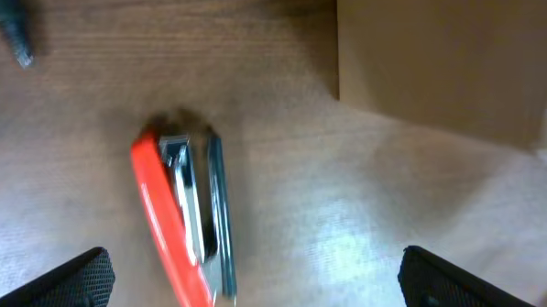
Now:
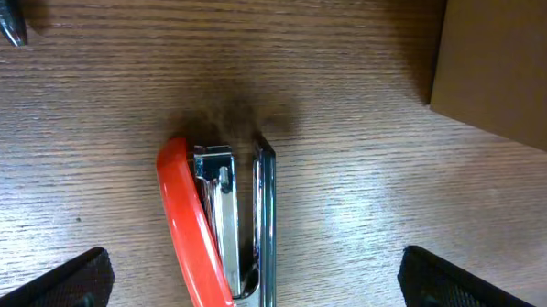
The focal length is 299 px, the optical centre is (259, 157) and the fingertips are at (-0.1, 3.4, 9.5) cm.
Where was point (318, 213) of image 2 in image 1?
[265, 193]
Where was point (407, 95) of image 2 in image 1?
[321, 94]
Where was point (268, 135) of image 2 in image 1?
[217, 128]
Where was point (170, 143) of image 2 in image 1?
[141, 136]
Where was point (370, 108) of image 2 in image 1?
[294, 105]
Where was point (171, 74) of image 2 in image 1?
[139, 85]
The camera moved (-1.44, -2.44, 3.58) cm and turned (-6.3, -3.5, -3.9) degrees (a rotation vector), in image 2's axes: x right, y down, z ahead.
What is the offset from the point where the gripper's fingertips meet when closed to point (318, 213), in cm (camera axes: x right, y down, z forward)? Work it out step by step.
Same point in image 1: (265, 193)
Lens distortion: small
With the camera's turn undone = (265, 193) rotated by (6.3, 3.5, 3.9) degrees = (282, 161)
Disparity in y = 161 − 213 = -52 px
Pixels from centre = 161 − 157 = 4 px
Depth = (focal length × move down − pixels from centre × move ahead) ÷ disparity = (299 × (-2.44) − 4 × 3.58) ÷ (-52) = (-729.56 − 14.32) ÷ (-52) = -743.88 ÷ (-52) = 14.3 cm
Right of the camera = (x − centre x) × depth ÷ focal length = (318 − 259) × 14.3 ÷ 299 = 2.8 cm
Down from the camera = (y − centre y) × depth ÷ focal length = (213 − 157) × 14.3 ÷ 299 = 2.7 cm
From the fingertips = (right, down, depth) − fingertips = (2.8, 2.7, 14.3) − (-0.1, 3.4, 9.5) = (2.9, -0.7, 4.8) cm
Would closing now pinch that exact spot? no
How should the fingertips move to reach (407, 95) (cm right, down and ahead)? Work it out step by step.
Same point in image 1: (321, 94)
Lens distortion: small
With the camera's turn undone = (321, 94) rotated by (6.3, 3.5, 3.9) degrees = (348, 63)
Disparity in x = 348 − 407 = -59 px
Pixels from centre = 348 − 259 = 89 px
Depth = (focal length × move right − pixels from centre × move ahead) ÷ disparity = (299 × (-1.44) − 89 × 3.58) ÷ (-59) = (-430.56 − 318.62) ÷ (-59) = -749.18 ÷ (-59) = 12.7 cm
Right of the camera = (x − centre x) × depth ÷ focal length = (407 − 259) × 12.7 ÷ 299 = 6.3 cm
Down from the camera = (y − centre y) × depth ÷ focal length = (95 − 157) × 12.7 ÷ 299 = -2.6 cm
From the fingertips = (right, down, depth) − fingertips = (6.3, -2.6, 12.7) − (-0.1, 3.4, 9.5) = (6.4, -6.0, 3.2) cm
Would closing now pinch that exact spot? no
